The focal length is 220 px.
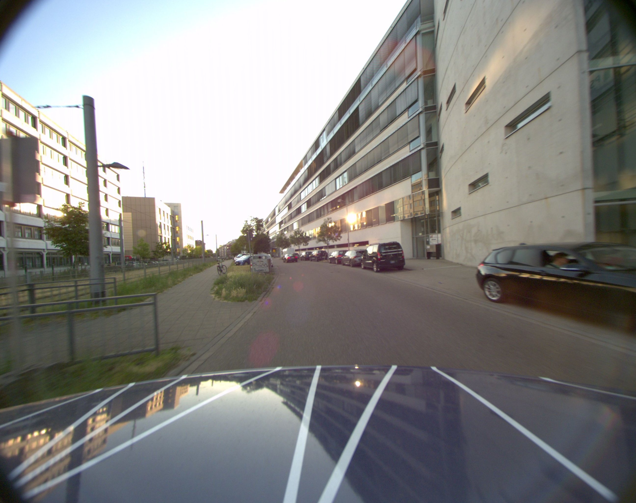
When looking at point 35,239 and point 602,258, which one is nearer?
point 602,258

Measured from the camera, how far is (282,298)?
8.38 m

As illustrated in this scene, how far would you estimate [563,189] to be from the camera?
704cm

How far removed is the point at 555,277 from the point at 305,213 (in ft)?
166

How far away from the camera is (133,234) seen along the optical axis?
68.8 meters

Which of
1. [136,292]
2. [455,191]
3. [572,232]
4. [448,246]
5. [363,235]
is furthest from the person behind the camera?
[363,235]

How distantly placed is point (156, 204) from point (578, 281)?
89.4 m

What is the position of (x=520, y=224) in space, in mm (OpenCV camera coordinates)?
(7921, -1146, 8791)

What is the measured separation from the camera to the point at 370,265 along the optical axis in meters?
14.5

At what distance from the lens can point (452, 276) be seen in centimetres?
1053

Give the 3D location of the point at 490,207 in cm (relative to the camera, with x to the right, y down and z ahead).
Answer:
(815, -223, 1064)

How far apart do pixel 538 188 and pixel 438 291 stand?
5063mm

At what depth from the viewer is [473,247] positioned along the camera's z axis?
1254cm

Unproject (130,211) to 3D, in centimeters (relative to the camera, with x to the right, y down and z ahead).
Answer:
(-5797, -1292, 6847)

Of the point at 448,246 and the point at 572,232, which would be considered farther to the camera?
the point at 448,246

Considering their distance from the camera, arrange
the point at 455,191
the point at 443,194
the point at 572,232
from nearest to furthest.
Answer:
the point at 572,232, the point at 455,191, the point at 443,194

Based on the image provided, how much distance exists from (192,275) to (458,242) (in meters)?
19.6

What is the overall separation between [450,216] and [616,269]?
1337cm

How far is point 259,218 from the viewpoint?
28.5 metres

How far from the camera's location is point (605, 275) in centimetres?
426

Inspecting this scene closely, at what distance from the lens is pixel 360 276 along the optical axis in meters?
13.4

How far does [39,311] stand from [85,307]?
2.92 feet

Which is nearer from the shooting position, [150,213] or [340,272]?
[340,272]
